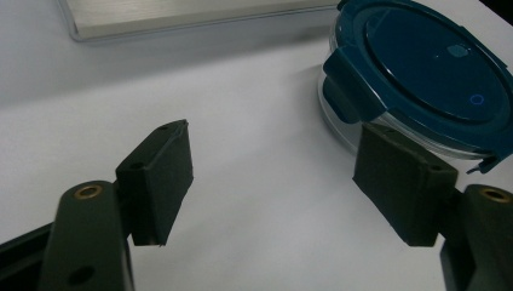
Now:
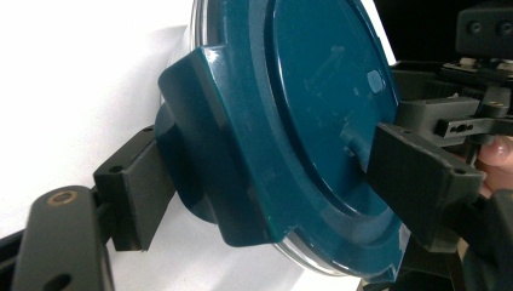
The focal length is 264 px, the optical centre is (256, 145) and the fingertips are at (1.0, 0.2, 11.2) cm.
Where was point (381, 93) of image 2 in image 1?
[468, 56]
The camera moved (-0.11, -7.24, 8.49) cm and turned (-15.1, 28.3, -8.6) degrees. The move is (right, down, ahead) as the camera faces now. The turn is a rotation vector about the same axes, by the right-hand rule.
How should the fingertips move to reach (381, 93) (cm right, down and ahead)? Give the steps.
Match in image 1: (468, 56)
Lens distortion: small
Without the rotation = (468, 56) rotated by (15.1, -28.3, 8.6) degrees = (329, 22)
Disparity in y = 22 - 93 = -71 px
Pixels from centre = 22 - 145 = -123 px
Depth = (focal length · move down - pixels from centre · move ahead) / disparity = (264 · (-7.24) - (-123) · 8.49) / (-71) = (-1911.36 - (-1044.27)) / (-71) = -867.09 / (-71) = 12.2 cm
Right of the camera = (x - centre x) · depth / focal length = (381 - 256) · 12.2 / 264 = 5.8 cm
Down from the camera = (y - centre y) · depth / focal length = (93 - 145) · 12.2 / 264 = -2.4 cm
From the fingertips = (right, down, depth) - fingertips = (5.8, -2.4, 12.2) - (1.0, 0.2, 11.2) = (4.8, -2.6, 1.0) cm
Would the fingertips close on that exact spot? no
